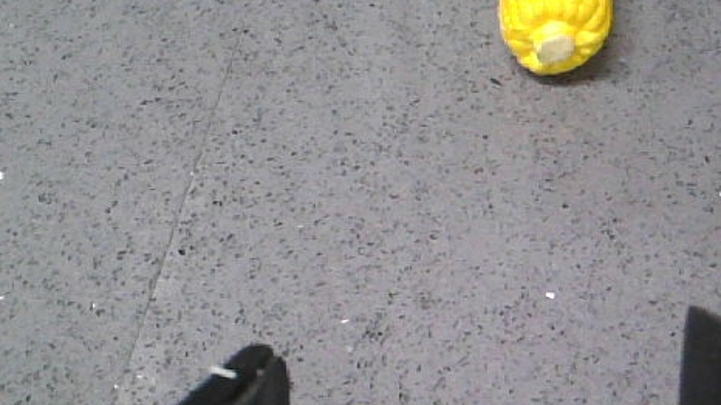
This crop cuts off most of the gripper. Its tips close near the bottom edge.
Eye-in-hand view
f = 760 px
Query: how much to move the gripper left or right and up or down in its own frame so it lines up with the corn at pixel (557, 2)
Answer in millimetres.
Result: 30 millimetres right; 31 millimetres up.
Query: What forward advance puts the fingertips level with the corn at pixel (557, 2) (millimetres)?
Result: 226 millimetres.
